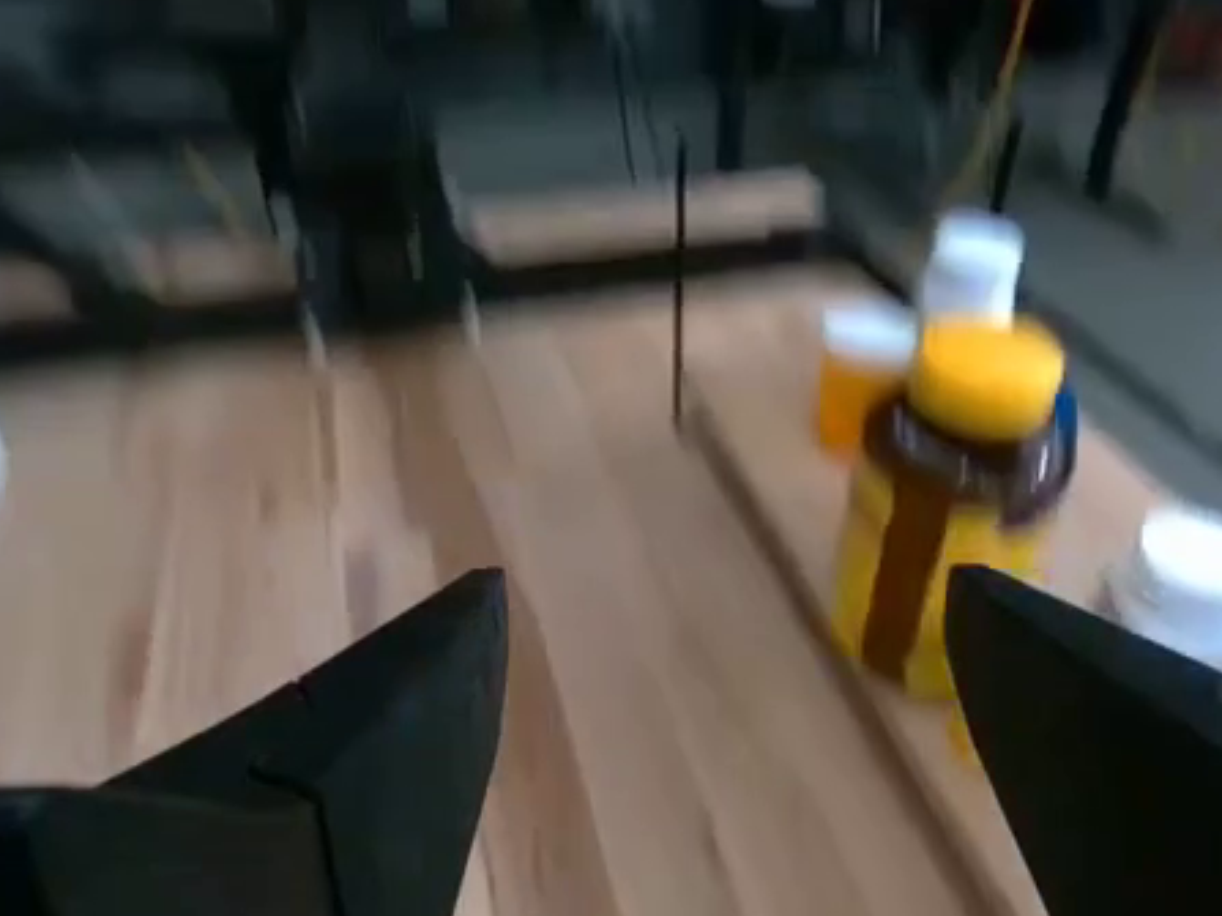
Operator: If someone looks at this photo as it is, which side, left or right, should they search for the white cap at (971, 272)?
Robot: right
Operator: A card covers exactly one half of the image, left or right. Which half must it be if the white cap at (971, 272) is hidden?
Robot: right
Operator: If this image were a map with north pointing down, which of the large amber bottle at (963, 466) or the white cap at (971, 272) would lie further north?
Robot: the large amber bottle
